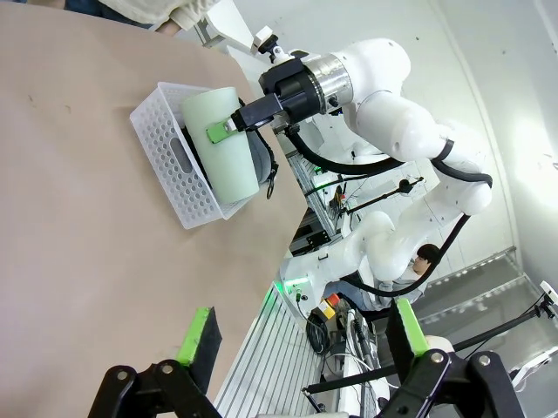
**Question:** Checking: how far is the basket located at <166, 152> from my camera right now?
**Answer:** 41.3 centimeters

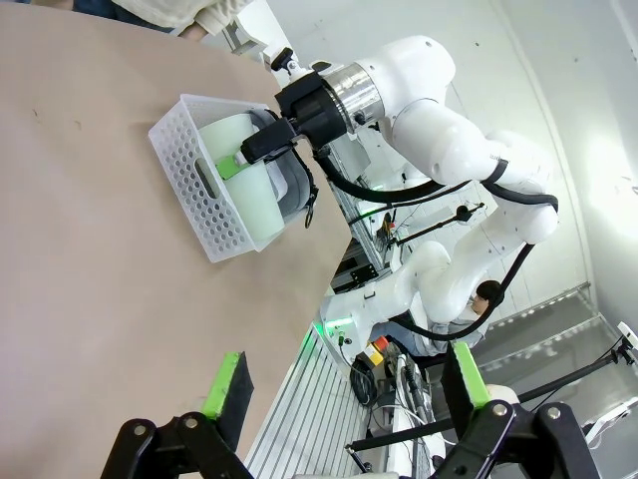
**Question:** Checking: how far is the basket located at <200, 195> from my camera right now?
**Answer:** 41.9 centimeters

